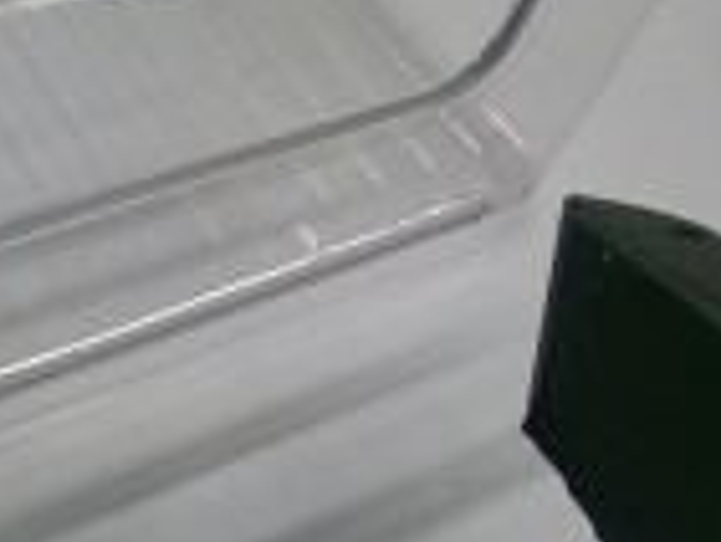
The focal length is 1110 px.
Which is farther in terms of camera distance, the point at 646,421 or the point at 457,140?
the point at 457,140

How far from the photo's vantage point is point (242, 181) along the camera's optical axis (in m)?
0.183

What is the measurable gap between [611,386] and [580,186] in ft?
0.349

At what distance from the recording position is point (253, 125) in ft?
0.629

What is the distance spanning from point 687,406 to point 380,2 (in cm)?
14.4

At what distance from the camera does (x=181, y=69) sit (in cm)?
19.5

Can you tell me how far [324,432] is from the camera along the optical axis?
16.1 centimetres

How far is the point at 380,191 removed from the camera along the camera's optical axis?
7.52 inches

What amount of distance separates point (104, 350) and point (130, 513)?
2.5cm

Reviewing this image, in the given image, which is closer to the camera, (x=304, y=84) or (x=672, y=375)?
(x=672, y=375)

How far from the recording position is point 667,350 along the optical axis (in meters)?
0.097

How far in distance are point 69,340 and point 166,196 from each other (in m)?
0.032

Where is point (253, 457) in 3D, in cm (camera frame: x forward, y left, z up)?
(15.5, 1.5, -2.6)

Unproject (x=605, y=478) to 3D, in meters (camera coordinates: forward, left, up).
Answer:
(0.106, -0.022, -0.019)

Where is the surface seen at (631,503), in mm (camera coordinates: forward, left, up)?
(103, -23, -21)

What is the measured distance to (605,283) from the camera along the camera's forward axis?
0.105 m

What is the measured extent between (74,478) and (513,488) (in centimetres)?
6.3

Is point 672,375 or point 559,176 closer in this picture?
point 672,375

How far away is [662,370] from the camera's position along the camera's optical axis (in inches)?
3.85

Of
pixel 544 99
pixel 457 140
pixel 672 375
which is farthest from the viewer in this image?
pixel 457 140

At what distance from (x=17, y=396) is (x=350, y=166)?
2.82 inches

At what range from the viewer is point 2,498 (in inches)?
5.51

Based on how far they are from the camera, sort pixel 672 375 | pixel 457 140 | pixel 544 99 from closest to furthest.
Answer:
pixel 672 375 < pixel 544 99 < pixel 457 140
